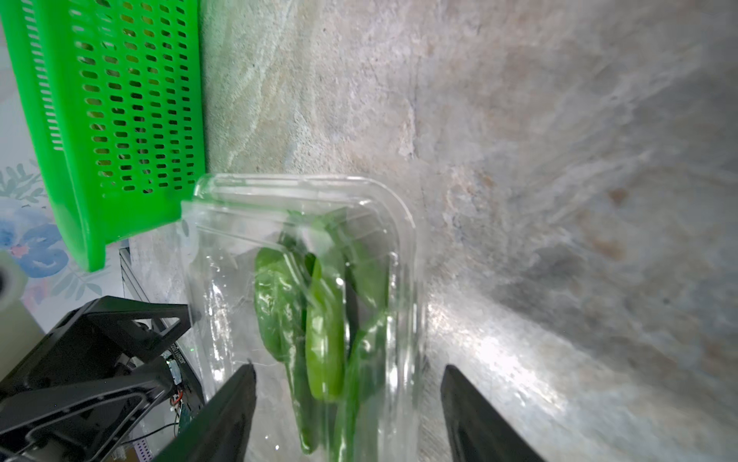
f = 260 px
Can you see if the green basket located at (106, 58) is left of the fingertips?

Yes

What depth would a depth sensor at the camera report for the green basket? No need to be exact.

It's 17 cm away.

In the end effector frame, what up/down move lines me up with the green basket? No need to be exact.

11 cm up in the tool frame.

